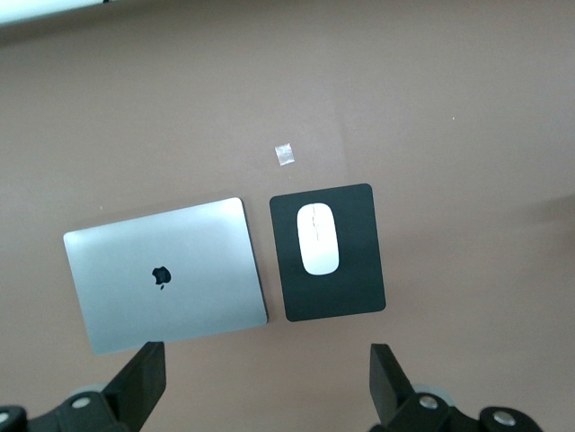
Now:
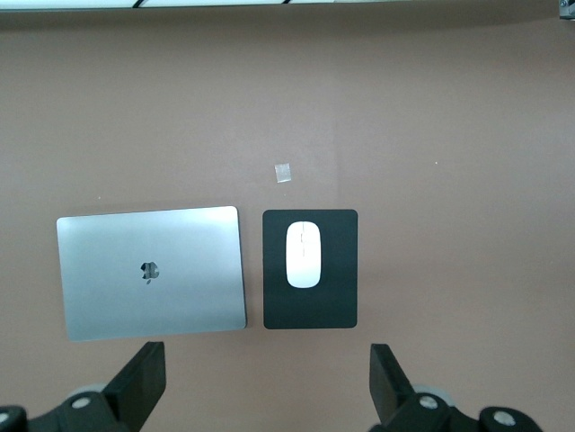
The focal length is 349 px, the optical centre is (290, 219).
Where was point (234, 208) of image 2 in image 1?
[238, 199]
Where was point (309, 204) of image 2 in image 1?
[317, 184]
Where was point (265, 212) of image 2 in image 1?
[271, 199]
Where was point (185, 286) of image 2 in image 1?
[199, 287]
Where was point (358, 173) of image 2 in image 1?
[367, 142]
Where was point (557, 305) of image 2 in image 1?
out of view
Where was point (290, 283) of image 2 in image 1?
[308, 270]
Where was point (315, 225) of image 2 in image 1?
[327, 206]
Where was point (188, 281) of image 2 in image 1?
[201, 281]
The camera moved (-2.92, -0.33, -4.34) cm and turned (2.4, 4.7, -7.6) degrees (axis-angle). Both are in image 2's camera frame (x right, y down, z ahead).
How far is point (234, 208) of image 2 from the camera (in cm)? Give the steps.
In image 1: (238, 199)
Lens distortion: small
With the camera's turn undone = (238, 199) rotated by (-2.4, -4.7, 7.6) degrees = (211, 205)
Parallax in x = 211 - 234 = -23 px
Pixels from centre = 211 - 290 = -79 px
Depth = (focal length × move right - pixels from centre × move ahead) / parallax = (349 × (-2.92) - (-79) × (-4.34)) / (-23) = (-1019.08 - 342.86) / (-23) = -1361.94 / (-23) = 59.2 cm
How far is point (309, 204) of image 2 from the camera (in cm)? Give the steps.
In image 1: (317, 184)
Lens distortion: small
With the camera's turn undone = (317, 184) rotated by (-2.4, -4.7, 7.6) degrees = (292, 201)
Parallax in x = 292 - 309 = -17 px
Pixels from centre = 292 - 290 = 2 px
Depth = (focal length × move right - pixels from centre × move ahead) / parallax = (349 × (-2.92) - 2 × (-4.34)) / (-17) = (-1019.08 - (-8.68)) / (-17) = -1010.4 / (-17) = 59.4 cm
